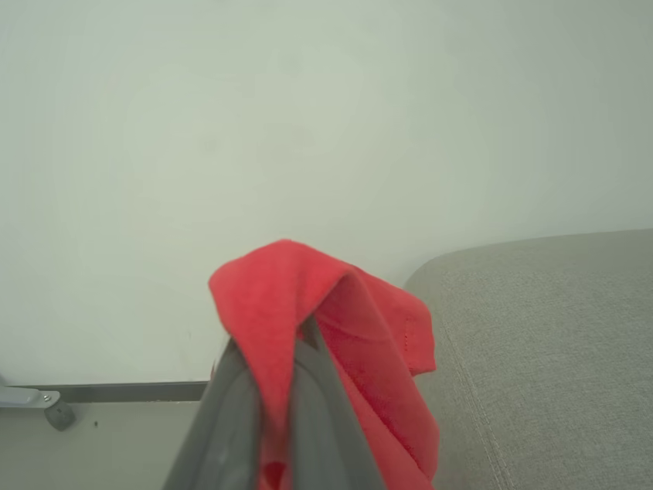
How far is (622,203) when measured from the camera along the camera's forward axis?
53.7 centimetres

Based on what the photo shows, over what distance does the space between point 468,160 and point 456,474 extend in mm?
387

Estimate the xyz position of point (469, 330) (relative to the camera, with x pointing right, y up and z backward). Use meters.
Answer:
(0.133, -0.080, -0.358)

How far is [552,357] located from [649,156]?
0.372 meters

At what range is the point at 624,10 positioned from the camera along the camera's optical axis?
0.444 m

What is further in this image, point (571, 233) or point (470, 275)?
point (571, 233)

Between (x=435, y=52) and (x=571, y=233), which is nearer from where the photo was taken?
(x=435, y=52)

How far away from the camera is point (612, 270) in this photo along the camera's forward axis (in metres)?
0.382

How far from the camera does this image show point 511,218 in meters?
0.553

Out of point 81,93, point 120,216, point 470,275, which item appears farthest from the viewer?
point 120,216

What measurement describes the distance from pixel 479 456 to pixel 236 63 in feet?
1.602

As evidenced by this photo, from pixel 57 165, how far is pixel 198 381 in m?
0.455

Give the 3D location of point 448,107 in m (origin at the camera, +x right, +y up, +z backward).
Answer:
(0.150, 0.168, -0.496)

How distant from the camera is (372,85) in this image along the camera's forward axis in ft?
1.604

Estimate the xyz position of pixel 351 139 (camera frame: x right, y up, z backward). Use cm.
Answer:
(3.2, 13.8, -51.7)

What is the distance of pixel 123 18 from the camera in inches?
18.22

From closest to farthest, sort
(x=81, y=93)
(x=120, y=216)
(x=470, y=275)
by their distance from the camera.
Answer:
(x=470, y=275) < (x=81, y=93) < (x=120, y=216)

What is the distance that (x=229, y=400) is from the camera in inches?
2.63

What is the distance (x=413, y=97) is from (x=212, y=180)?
0.290 metres

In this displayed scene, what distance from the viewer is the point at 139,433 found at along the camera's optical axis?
668mm

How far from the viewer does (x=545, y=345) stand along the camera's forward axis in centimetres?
30.9

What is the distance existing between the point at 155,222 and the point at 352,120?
1.087 ft

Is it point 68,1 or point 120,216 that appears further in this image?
point 120,216
